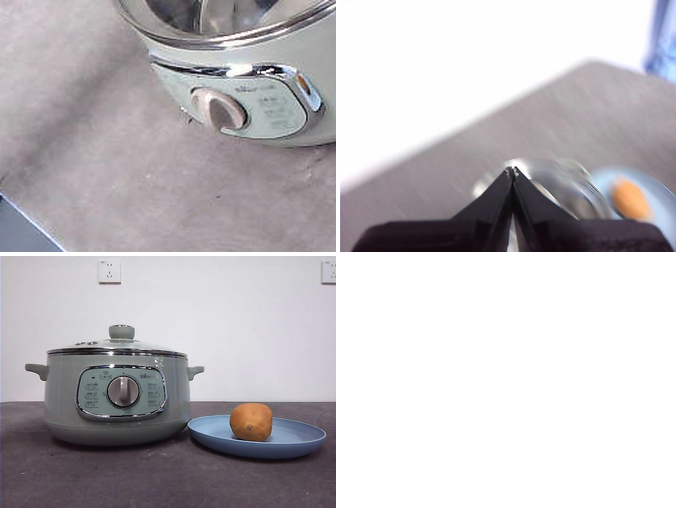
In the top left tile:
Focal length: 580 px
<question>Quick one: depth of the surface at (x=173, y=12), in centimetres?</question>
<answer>43 centimetres.</answer>
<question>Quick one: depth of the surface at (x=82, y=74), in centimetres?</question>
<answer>61 centimetres.</answer>
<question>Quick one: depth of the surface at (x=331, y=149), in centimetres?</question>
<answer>42 centimetres.</answer>
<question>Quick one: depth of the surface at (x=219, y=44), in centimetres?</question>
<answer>34 centimetres.</answer>
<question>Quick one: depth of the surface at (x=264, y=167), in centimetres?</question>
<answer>44 centimetres.</answer>
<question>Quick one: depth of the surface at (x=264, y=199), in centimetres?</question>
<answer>42 centimetres.</answer>
